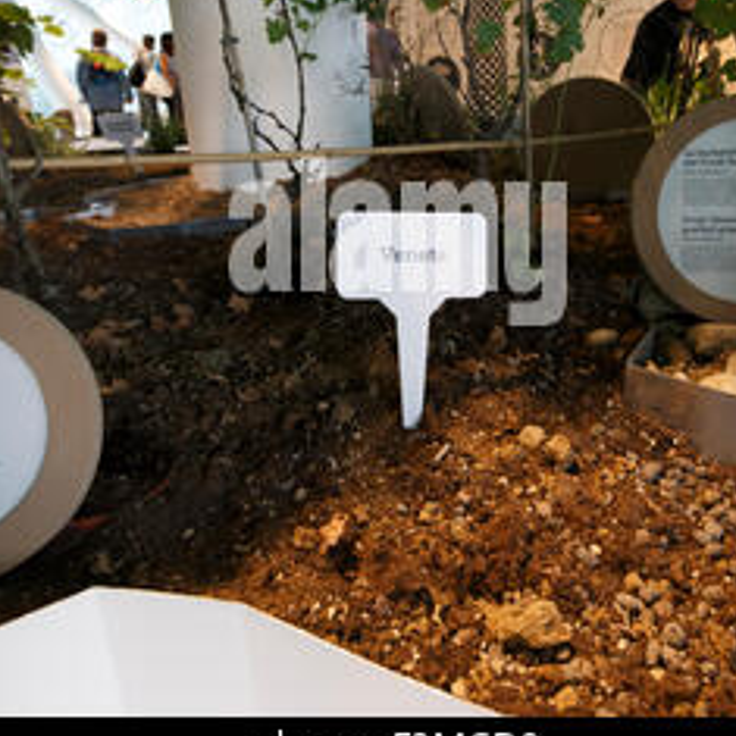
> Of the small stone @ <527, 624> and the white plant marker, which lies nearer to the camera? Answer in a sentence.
The small stone is closer to the camera.
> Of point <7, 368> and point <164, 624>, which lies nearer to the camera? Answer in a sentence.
Point <164, 624> is closer to the camera.
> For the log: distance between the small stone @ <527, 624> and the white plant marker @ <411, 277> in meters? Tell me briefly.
Around 0.304 metres, point to point.
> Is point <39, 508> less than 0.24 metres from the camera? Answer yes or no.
No.
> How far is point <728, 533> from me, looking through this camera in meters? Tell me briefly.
Roughly 0.621 metres from the viewpoint.
